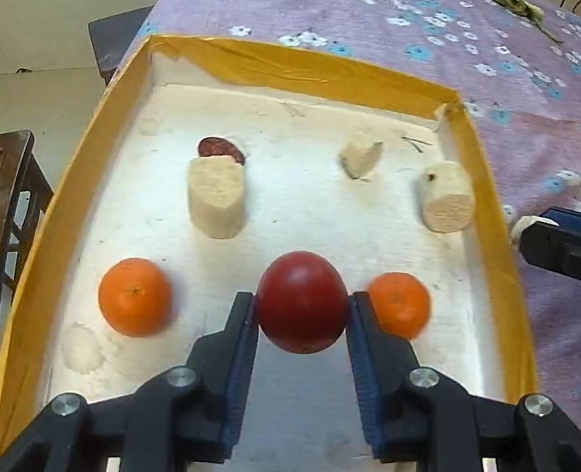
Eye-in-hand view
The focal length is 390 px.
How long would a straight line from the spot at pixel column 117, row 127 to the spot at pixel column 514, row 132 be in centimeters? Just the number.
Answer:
32.1
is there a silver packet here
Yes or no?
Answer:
No.
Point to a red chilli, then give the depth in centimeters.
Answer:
Red chilli not found.
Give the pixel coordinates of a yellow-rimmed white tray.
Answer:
column 306, row 65
